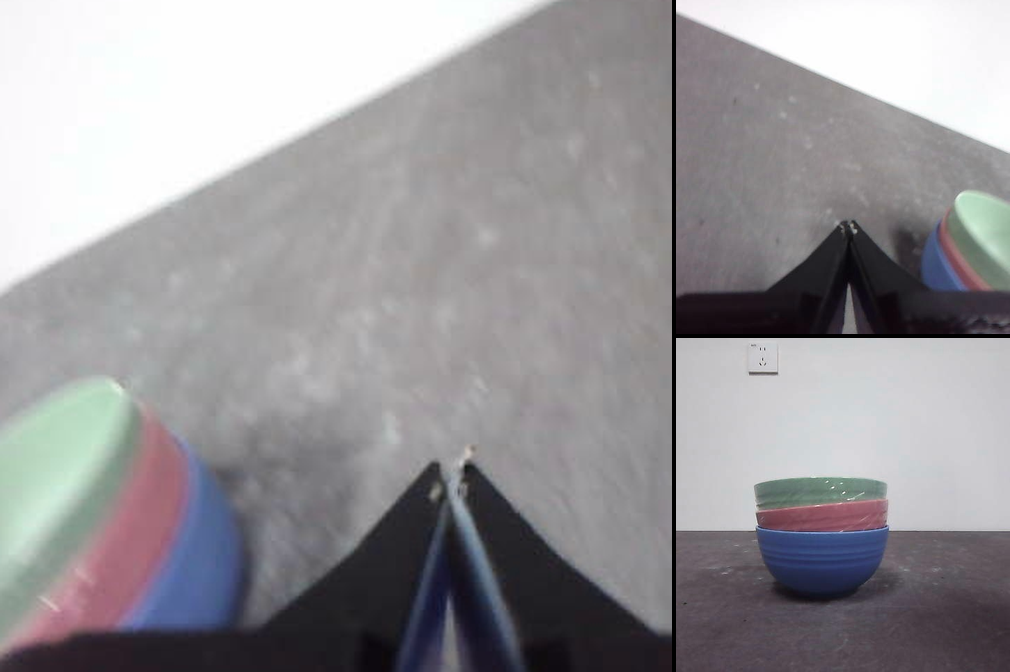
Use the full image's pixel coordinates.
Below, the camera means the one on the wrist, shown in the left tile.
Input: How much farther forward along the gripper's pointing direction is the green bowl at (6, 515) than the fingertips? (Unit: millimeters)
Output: Approximately 223 mm.
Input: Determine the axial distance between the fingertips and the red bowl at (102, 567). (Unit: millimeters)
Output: Around 126 mm forward.
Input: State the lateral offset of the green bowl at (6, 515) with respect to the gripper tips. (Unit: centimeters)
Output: Maybe 22.6 cm to the left.
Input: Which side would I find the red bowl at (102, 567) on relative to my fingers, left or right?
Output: Left, I think.
